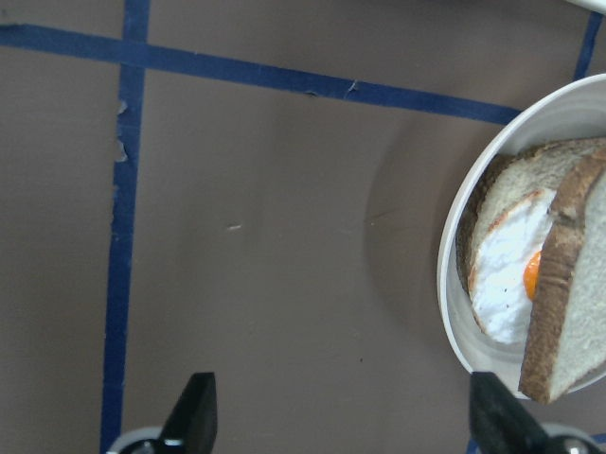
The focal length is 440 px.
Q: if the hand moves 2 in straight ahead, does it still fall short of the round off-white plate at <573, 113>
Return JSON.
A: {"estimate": true}
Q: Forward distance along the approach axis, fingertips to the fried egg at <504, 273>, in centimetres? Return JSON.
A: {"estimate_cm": 9.0}
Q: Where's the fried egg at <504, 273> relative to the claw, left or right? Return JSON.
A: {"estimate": "right"}
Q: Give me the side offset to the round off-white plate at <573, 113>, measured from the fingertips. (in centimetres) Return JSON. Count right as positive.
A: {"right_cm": 13.3}
